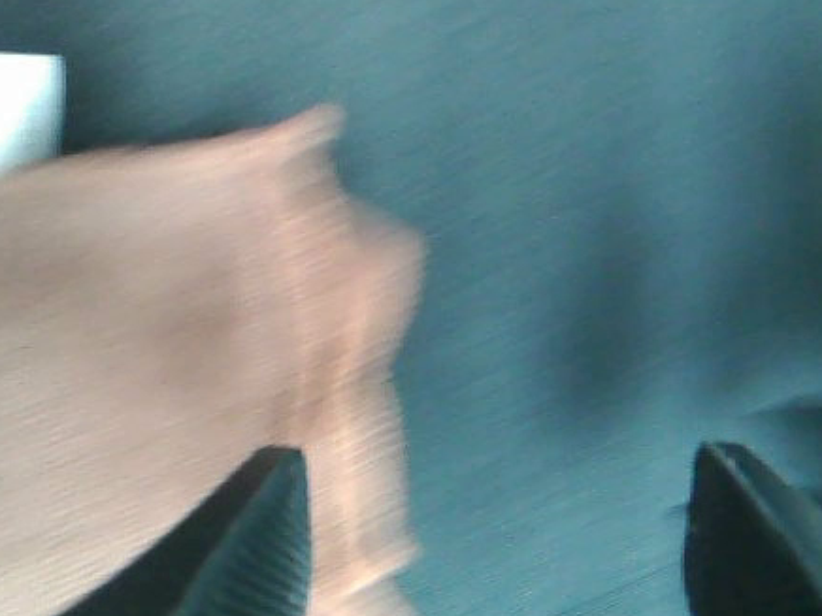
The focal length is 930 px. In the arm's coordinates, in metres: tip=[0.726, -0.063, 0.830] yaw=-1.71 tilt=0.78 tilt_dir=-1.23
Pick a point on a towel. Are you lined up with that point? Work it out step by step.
Towel: at (106, 385)
Going straight down, the gripper lands at: (179, 405)
Offset right in the image ~ -0.014 m
Offset up in the image ~ 0.005 m
Image right, in the arm's axes = (cos(yaw), sin(yaw)) = (cos(-1.71), sin(-1.71)) = (-0.139, -0.990)
Image up, in the arm's axes = (-sin(yaw), cos(yaw)) = (0.990, -0.139)
Move = offset right * image right + offset up * image up = -0.014 * (-0.139, -0.990) + 0.005 * (0.990, -0.139) = (0.007, 0.013) m
Target = tip + move = (0.726, -0.063) + (0.007, 0.013) = (0.733, -0.050) m
Length of the move = sqrt(0.007**2 + 0.013**2) = 0.015 m
Lined up (within 0.02 m)? 0.015 < 0.02, so yes
